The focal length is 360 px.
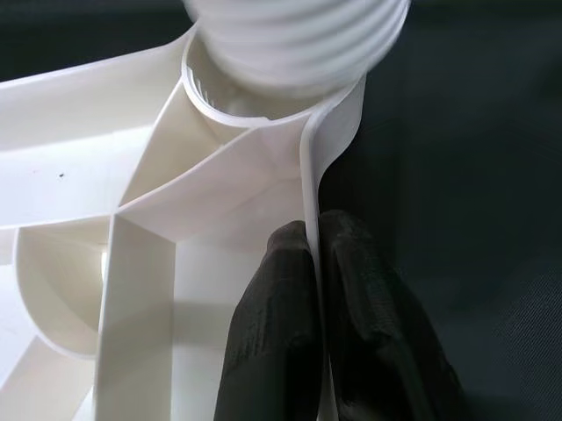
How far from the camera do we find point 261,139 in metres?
0.100

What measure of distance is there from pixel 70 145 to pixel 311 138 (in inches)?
5.79

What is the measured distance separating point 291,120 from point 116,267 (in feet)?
0.227

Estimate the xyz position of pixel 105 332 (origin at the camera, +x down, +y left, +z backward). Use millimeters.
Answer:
(35, 50, -99)

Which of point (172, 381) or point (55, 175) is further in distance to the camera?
point (55, 175)

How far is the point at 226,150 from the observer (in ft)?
0.335

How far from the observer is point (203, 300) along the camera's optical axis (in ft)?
0.430

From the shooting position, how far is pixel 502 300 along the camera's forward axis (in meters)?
0.108

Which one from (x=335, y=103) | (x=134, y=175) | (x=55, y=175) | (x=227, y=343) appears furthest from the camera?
(x=55, y=175)

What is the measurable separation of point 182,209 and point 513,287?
0.108 m

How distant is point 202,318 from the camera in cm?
12.9

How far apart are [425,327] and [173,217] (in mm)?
92

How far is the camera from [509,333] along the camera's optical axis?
10.6cm

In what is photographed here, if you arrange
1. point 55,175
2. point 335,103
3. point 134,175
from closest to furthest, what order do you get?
point 335,103
point 134,175
point 55,175

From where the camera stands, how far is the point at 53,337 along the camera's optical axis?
0.337 feet

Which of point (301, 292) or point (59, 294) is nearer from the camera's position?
point (301, 292)

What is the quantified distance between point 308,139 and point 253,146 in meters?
0.020

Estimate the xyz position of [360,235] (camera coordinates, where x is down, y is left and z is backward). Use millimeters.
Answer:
(6, -16, -75)

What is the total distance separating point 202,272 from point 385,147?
8.3cm

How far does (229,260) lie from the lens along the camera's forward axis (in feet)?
0.435

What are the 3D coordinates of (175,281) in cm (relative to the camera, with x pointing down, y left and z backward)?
(2.8, 4.2, -13.7)

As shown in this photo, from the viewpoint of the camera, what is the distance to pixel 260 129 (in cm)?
9.6

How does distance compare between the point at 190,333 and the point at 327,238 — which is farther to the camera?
the point at 190,333
